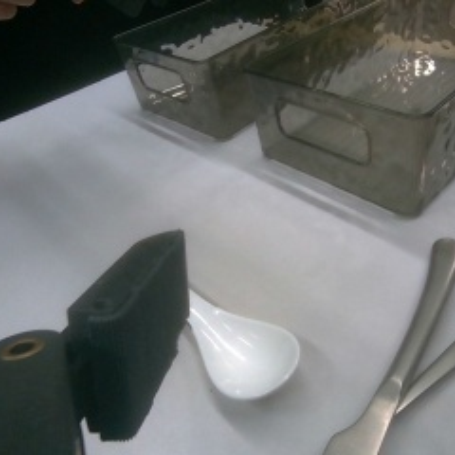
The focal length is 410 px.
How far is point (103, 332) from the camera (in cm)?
6.4
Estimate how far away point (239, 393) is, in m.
0.201
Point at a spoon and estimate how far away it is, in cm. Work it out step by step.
Position in the image: (247, 347)
Endpoints: (218, 390), (247, 319)
Apparent size = √((247 − 218)² + (390 − 319)²) = 77 px
Actual size ≈ 4.0 cm
Depth = focal length × actual size / apparent size = 410 × 4.0 / 77 = 21.3 cm
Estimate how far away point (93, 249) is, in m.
0.297
